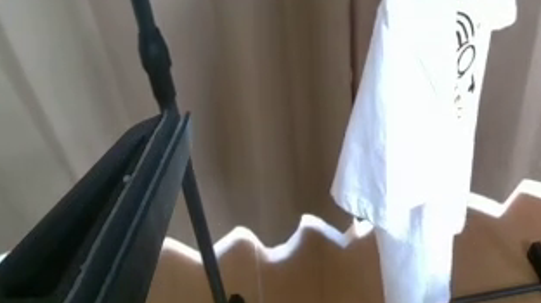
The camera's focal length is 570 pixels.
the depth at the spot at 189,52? 1.079 meters
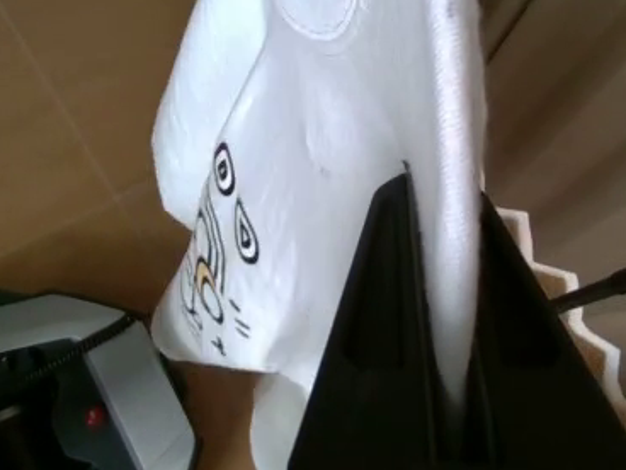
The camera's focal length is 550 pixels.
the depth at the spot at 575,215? 1.195 meters
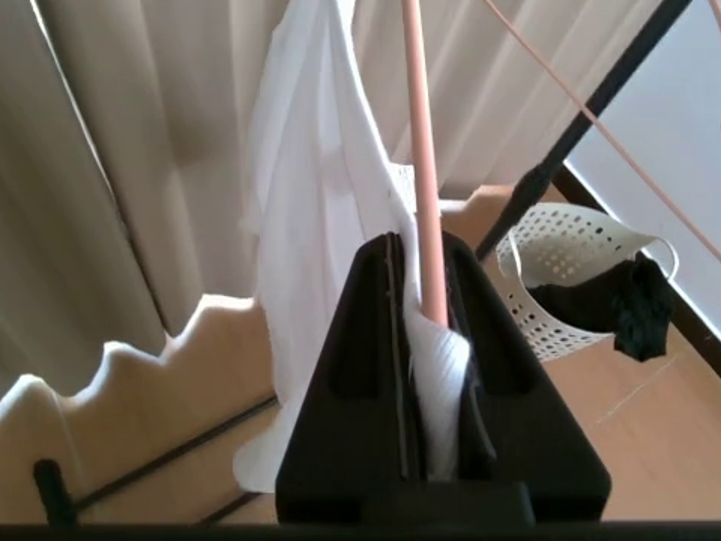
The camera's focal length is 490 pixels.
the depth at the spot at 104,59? 0.540 meters
